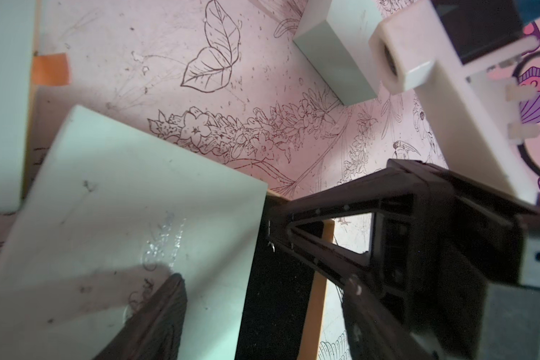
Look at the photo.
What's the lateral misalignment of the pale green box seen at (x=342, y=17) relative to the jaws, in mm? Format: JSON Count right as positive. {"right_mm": 66}
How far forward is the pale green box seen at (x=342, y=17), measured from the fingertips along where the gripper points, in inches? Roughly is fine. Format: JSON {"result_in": 7}
